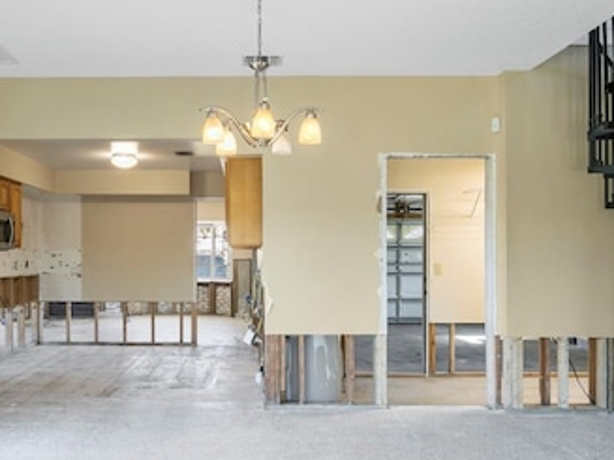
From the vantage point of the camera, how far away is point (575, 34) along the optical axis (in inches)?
166

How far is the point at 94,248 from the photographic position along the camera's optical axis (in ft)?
27.3

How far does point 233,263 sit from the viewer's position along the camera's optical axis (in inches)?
472

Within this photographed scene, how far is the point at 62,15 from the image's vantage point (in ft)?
11.8

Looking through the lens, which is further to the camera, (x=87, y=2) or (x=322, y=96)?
(x=322, y=96)

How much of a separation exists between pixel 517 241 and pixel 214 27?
2.87 metres

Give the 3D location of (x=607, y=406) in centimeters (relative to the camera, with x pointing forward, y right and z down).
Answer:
(511, 241, 144)

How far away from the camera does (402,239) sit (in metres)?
12.1

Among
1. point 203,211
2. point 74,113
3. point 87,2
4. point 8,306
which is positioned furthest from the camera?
point 203,211

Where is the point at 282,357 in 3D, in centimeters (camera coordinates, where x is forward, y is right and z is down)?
(494, -21, 105)

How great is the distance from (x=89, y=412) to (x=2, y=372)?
80.5 inches

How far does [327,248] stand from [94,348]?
4.28 metres

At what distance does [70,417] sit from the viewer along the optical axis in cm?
441

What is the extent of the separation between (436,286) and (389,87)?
8.28ft

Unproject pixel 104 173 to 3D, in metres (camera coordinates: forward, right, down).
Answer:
(7.78, -2.70, -0.74)

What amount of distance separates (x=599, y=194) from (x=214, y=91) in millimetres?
3175

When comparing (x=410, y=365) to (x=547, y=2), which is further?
(x=410, y=365)

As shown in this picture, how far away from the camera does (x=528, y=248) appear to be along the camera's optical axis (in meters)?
4.97

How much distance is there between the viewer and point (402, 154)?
5081mm

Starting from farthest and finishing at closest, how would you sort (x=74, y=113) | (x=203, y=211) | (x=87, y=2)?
(x=203, y=211) → (x=74, y=113) → (x=87, y=2)

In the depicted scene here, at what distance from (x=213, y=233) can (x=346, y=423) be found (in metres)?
8.63

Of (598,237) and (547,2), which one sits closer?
(547,2)

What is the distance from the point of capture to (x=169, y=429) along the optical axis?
4194mm
